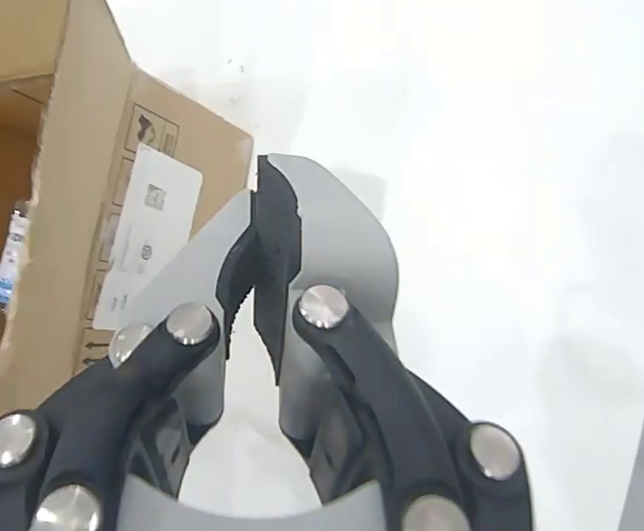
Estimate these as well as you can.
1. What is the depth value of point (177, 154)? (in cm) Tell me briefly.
Close to 34.9 centimetres.
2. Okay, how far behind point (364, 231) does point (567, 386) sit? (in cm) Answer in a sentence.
Depth difference is 22.9 centimetres.
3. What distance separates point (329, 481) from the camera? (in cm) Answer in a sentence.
Its depth is about 9.1 centimetres.
